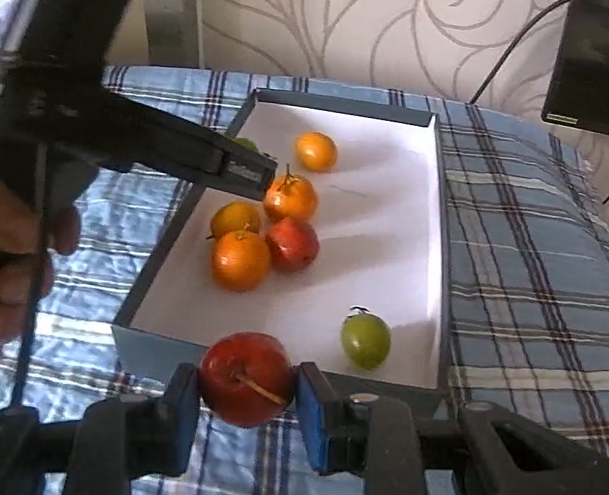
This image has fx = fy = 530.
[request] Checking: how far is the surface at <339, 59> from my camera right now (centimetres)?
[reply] 67.0 cm.
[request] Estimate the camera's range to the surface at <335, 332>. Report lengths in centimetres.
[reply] 31.8 cm.
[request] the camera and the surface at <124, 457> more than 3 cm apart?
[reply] Yes.
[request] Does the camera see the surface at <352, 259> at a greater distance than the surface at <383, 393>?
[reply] Yes.
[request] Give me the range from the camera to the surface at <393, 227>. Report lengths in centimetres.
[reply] 39.8 cm.
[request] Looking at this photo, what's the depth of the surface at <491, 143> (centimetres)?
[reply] 50.2 cm.
